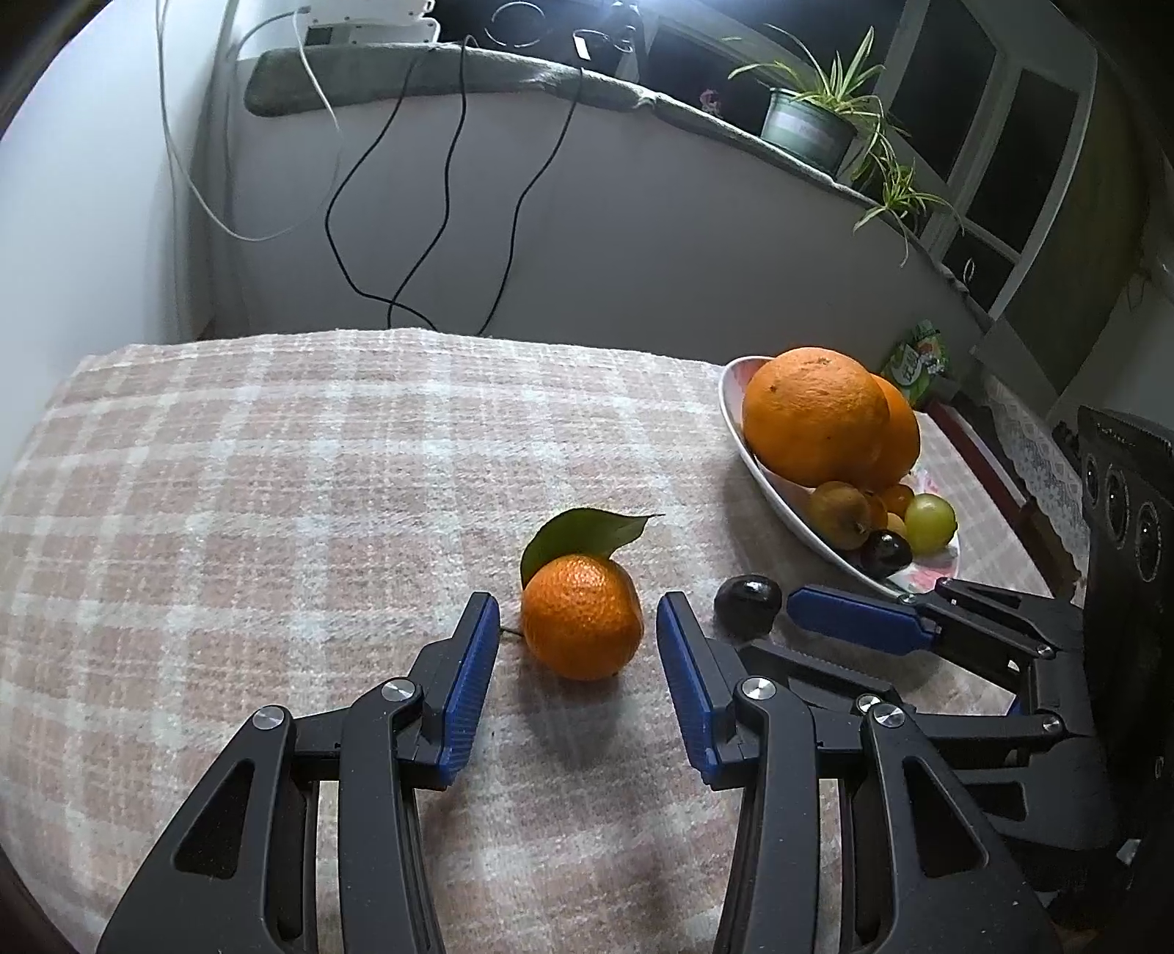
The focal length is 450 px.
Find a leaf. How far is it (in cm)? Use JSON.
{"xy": [588, 531], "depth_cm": 13.0}
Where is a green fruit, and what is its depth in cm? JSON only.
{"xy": [931, 521], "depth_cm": 18.5}
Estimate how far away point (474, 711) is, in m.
0.087
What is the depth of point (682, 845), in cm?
10.0
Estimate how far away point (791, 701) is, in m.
0.072
